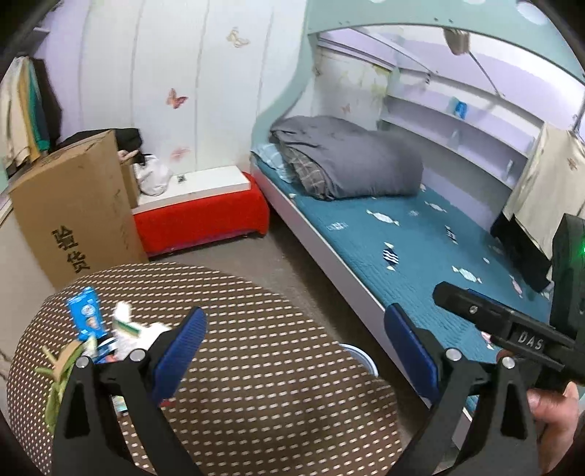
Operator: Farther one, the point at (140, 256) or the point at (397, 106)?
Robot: the point at (397, 106)
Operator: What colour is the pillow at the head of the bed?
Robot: The pillow is dark grey.
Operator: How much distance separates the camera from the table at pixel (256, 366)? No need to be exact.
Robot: 22 cm
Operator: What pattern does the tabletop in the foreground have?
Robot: It has rows of short, light dashes on a dark background.
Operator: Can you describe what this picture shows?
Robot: A robot gripper is held over a table with a few small items on it, in a bedroom with a bed, shelves and a large cardboard box.
